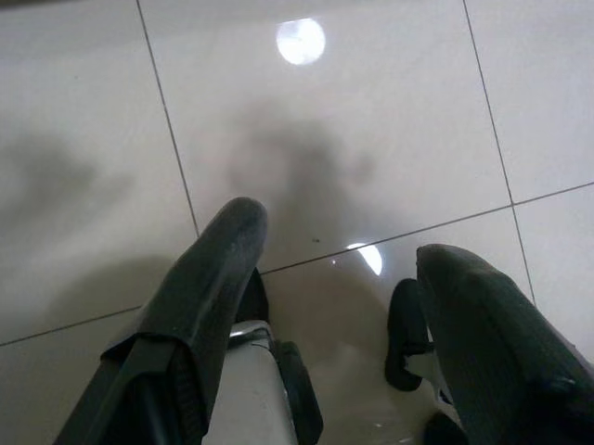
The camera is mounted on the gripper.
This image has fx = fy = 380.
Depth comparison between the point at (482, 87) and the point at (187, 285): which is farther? It's the point at (482, 87).
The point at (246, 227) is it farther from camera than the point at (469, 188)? no
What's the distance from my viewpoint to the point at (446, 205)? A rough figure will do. Somewhere near 671 millimetres.
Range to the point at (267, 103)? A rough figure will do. The camera is 634 millimetres from the point at (267, 103).
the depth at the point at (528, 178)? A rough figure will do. Estimated at 704 millimetres.
